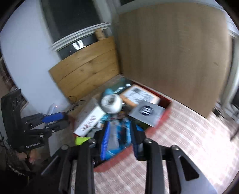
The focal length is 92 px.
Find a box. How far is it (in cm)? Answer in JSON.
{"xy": [165, 113], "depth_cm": 24.4}
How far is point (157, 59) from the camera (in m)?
0.343
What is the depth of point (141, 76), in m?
0.470
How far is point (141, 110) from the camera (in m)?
0.248
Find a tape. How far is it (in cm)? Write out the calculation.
Location: (112, 103)
Edges: (99, 104), (122, 104)
Size in pixels = 122 - 99 = 23 px
True size ~ 6.9 cm
Depth = focal length * true size / size in pixels = 92 * 6.9 / 23 = 27.6 cm
